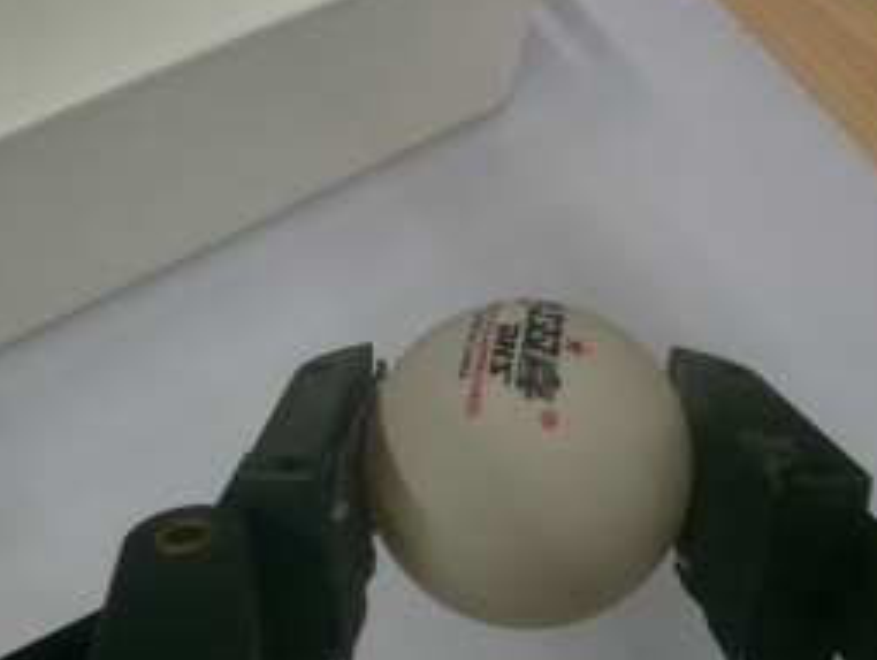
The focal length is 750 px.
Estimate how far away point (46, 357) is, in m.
0.261
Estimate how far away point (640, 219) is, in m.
0.289
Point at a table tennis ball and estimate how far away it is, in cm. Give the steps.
Pixel: (529, 430)
Edge pixels: (367, 464), (688, 464)
Size in the image = 688 - 367 = 321 px
Actual size: about 3.8 cm
Depth = focal length * actual size / size in the image = 750 * 3.8 / 321 = 8.9 cm
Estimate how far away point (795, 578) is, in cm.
7.3
